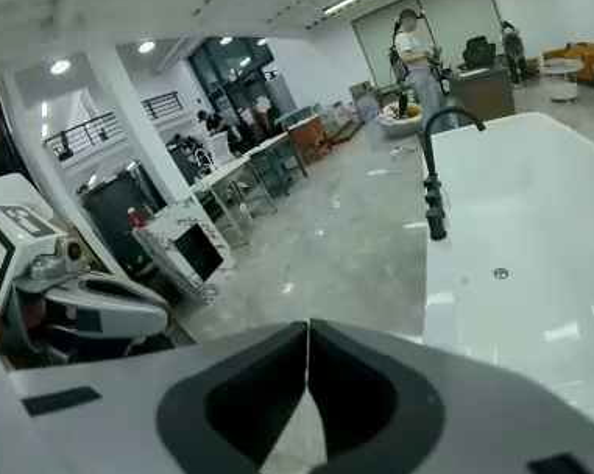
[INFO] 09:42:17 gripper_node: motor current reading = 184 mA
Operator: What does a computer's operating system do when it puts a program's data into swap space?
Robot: It moves data from memory to the disk to free up RAM for other uses.
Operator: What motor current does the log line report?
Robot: The log line reports a motor current of 184 mA.
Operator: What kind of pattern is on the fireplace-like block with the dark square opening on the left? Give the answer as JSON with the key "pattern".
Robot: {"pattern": "dark marble-like veins on white"}
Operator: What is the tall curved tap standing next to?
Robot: The tap is standing next to the bathtub.
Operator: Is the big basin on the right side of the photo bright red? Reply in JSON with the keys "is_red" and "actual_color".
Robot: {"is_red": false, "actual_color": "white"}
Operator: checking depth order, the spot at pixel 170,99 or the spot at pixel 370,97 nearer the camera?
Robot: spot at pixel 370,97
